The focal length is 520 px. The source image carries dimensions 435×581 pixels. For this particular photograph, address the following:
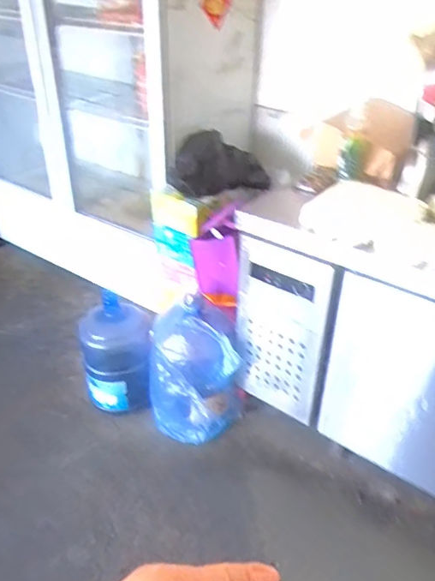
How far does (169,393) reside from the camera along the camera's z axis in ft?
5.250

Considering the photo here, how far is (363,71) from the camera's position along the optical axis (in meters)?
2.179

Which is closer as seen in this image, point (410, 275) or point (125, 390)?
point (410, 275)

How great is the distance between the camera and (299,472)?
1649 mm

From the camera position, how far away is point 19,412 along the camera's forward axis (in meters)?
1.846

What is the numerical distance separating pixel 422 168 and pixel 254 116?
3.447ft

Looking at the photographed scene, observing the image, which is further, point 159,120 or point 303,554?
point 159,120

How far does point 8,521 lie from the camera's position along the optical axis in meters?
1.531

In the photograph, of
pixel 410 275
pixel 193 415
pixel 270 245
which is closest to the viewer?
pixel 410 275

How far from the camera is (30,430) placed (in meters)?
1.770

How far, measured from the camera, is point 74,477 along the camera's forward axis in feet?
5.492

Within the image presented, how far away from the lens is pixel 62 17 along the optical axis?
6.620 feet

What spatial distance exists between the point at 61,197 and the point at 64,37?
2.434 ft

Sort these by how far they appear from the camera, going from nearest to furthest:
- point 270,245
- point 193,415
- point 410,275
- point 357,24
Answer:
point 410,275, point 270,245, point 193,415, point 357,24

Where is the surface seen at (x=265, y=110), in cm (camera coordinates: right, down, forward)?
(20.2, -76.3, 225.4)

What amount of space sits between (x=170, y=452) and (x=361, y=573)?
2.311ft

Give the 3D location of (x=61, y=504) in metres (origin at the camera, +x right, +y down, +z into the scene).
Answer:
(-0.486, 0.664, 1.604)

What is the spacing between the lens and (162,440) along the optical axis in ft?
5.764

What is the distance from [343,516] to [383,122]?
113.1 centimetres

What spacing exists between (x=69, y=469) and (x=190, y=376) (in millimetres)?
524

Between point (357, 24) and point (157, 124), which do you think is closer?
point (157, 124)

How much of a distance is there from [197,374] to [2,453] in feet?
2.308

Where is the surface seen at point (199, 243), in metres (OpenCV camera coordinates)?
(-0.058, -0.146, 1.644)
